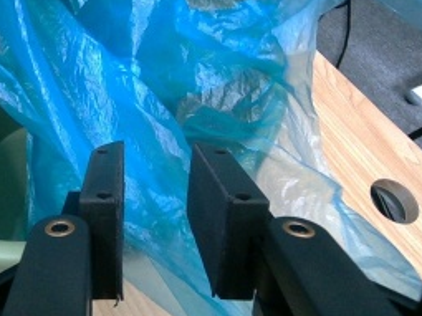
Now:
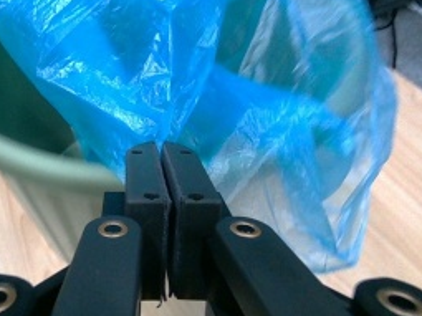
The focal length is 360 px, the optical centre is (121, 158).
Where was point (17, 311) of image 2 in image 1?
on the gripper
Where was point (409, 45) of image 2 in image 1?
[361, 26]
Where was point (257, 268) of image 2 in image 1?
on the gripper
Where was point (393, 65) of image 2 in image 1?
[344, 45]
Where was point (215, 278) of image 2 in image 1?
on the gripper
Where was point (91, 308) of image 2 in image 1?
on the gripper
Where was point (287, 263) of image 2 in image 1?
on the gripper
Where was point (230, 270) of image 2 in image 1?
on the gripper
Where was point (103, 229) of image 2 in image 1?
on the gripper
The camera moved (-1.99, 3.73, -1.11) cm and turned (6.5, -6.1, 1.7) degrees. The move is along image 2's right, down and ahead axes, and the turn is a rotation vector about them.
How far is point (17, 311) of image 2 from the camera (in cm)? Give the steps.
Match in image 1: it moves with the camera, so can't triangulate
Depth: about 5.5 cm
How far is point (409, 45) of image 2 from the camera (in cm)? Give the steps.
Match in image 1: (361, 26)
Lens distortion: small
With the camera's turn undone = (361, 26) rotated by (-6.5, 6.1, -1.7) degrees = (407, 54)
Disparity in y = 54 - 45 = 9 px, too small to triangulate
Depth: about 145.4 cm
